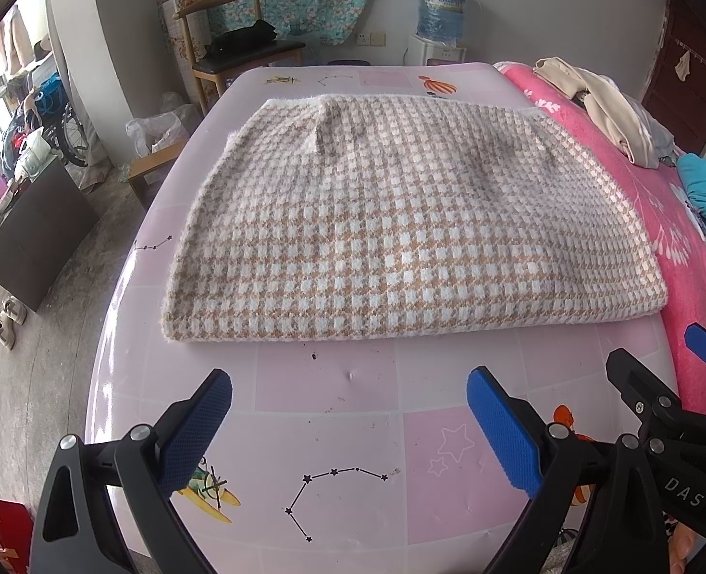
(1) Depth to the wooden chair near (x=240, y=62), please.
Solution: That's 778 mm.
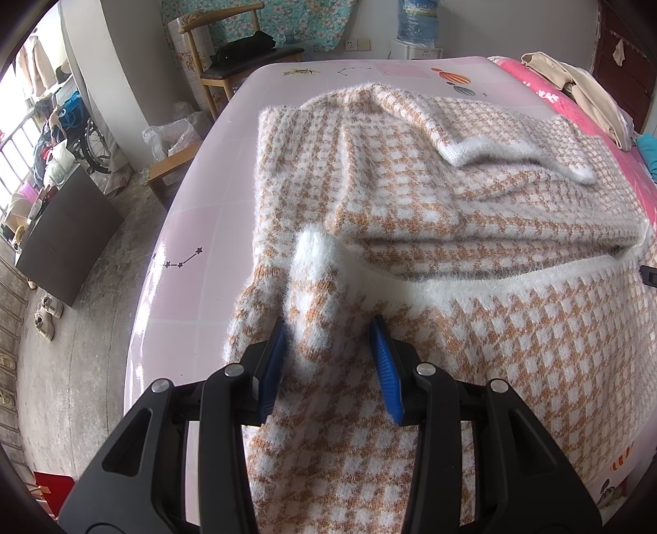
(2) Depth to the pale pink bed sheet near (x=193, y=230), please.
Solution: That's 181 mm.
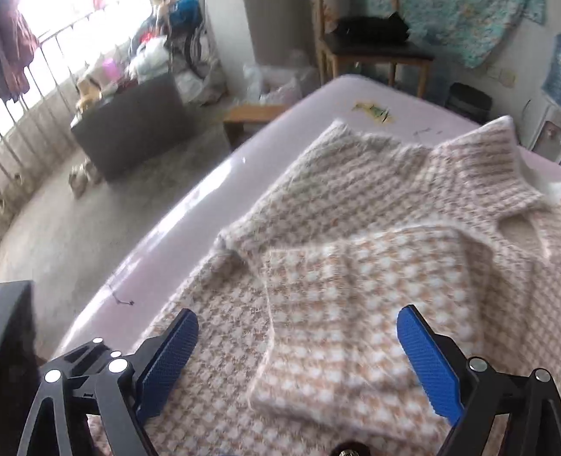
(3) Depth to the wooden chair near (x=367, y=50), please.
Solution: That's 753 mm.
